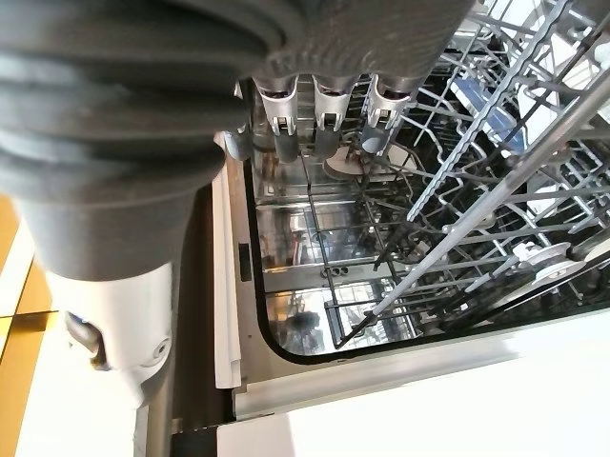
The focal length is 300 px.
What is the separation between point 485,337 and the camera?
0.821 feet

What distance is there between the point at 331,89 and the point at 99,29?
110 mm

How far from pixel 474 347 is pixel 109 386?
10.23 inches

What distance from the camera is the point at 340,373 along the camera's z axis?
0.740 feet

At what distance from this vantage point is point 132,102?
4.7cm

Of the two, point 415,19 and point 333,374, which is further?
point 333,374

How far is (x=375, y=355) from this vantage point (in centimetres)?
23.9

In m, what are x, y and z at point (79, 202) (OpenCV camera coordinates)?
(-0.035, -0.007, 0.051)

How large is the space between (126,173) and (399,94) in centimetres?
11.9

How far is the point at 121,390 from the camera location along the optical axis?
0.264ft

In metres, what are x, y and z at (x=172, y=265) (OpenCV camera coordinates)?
(-0.028, 0.005, 0.070)

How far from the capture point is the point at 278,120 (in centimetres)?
15.8

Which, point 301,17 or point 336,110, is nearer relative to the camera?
point 301,17

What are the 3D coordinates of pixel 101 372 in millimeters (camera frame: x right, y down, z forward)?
(-45, 31, 73)

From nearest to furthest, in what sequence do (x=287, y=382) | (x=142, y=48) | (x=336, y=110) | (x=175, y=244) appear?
(x=142, y=48) < (x=175, y=244) < (x=336, y=110) < (x=287, y=382)

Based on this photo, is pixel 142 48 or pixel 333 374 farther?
pixel 333 374

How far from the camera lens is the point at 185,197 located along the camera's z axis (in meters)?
0.062

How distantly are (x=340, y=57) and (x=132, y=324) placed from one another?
0.082 m

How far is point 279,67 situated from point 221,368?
0.171 meters

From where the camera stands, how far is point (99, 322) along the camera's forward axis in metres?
0.065

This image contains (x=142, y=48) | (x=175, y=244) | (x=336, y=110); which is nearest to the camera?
(x=142, y=48)

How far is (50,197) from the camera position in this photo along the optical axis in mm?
50

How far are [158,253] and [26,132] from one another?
0.095 ft
